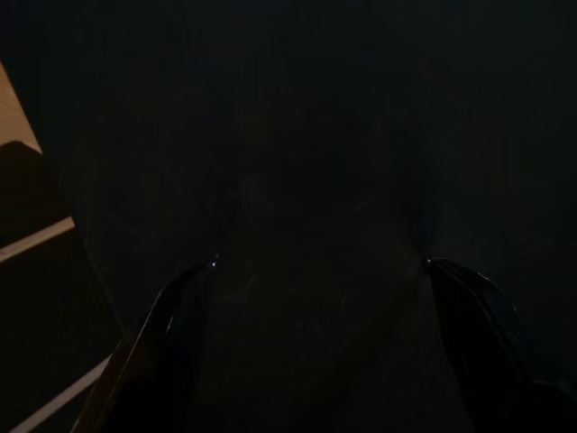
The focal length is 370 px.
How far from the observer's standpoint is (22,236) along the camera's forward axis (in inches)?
39.14

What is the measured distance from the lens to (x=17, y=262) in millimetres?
926

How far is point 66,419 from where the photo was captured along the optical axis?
0.642 m
